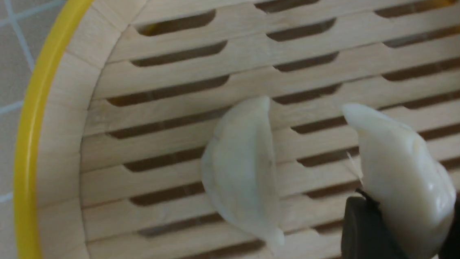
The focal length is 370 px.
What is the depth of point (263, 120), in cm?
15.1
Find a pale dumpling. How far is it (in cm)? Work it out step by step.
Position in the image: (237, 161)
Edges: (202, 181), (275, 173)
Size in pixels = √((275 - 202)² + (181 - 173)²) = 73 px
Actual size ≈ 3.1 cm
Distance = focal length × actual size / size in pixels = 370 × 3.1 / 73 = 15.7 cm
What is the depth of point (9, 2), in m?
0.19
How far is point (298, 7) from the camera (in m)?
0.17
